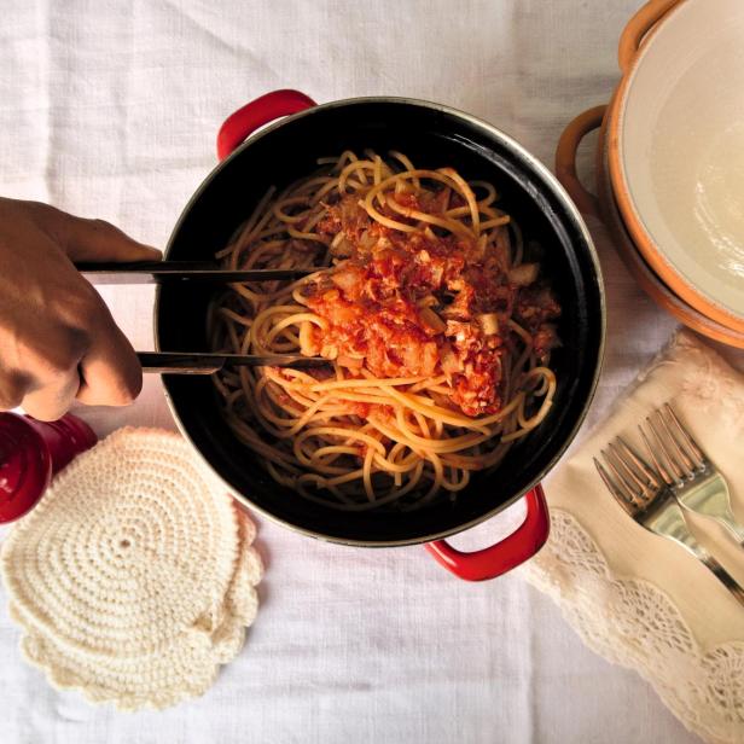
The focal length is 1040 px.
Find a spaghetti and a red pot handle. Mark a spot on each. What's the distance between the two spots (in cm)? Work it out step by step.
Spaghetti: pixel (385, 335), depth ≈ 51.4 cm
Red pot handle: pixel (503, 548), depth ≈ 52.5 cm
Difference across the image ≈ 12.3 cm
Depth difference = 52.5 - 51.4 = 1.1 cm
Distance = √(difference across the image² + depth difference²) = √(12.3² + 1.1²) = 12.3 cm
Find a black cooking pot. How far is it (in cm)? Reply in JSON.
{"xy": [424, 149], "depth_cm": 54.9}
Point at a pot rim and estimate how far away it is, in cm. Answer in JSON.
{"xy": [547, 182], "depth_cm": 51.1}
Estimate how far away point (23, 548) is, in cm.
57.9
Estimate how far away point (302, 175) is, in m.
0.57
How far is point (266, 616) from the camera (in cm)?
58.5
